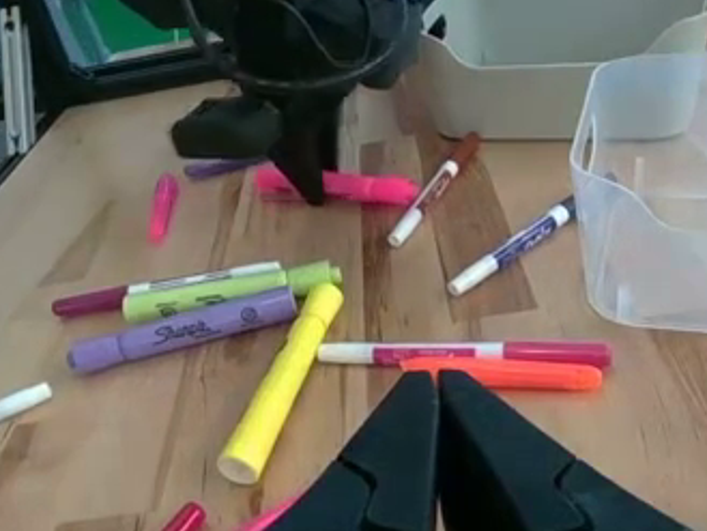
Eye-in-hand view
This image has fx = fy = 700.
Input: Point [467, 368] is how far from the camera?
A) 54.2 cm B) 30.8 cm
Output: B
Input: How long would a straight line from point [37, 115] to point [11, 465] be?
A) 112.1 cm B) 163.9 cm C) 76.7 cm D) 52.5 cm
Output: D
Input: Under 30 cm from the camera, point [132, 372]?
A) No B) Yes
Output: A
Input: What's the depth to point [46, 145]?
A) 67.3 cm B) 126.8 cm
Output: A
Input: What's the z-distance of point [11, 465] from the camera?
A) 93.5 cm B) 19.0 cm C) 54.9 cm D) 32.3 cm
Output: D
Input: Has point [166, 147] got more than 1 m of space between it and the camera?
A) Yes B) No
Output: B
